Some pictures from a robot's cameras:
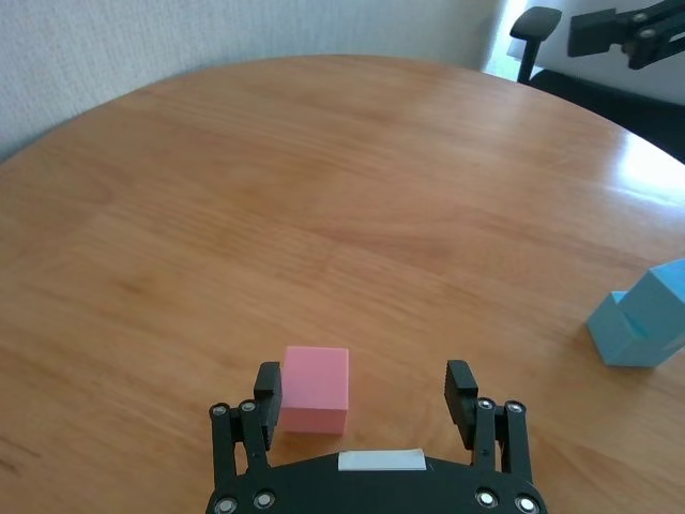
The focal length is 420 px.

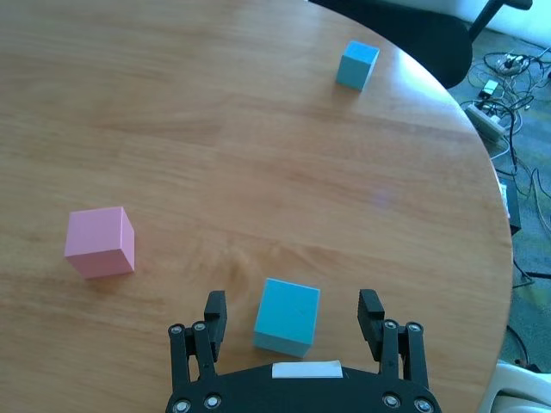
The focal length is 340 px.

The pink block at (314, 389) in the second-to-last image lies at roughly 185 millimetres from the camera.
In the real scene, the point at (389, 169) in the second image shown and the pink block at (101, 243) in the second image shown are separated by 221 millimetres, point to point.
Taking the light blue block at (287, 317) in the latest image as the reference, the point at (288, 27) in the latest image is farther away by 229 millimetres.
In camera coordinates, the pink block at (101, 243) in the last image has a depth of 189 millimetres.
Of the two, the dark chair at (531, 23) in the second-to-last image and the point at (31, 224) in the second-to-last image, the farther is the dark chair at (531, 23) in the second-to-last image.
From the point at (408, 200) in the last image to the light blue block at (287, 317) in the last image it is 149 millimetres.
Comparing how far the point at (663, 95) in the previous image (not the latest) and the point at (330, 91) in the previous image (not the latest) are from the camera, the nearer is the point at (330, 91) in the previous image (not the latest).
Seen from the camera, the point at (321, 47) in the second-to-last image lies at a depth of 611 millimetres.
